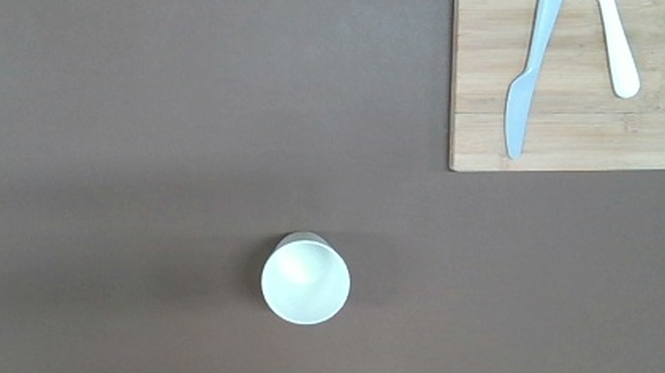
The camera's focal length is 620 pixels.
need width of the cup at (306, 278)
~78 mm.

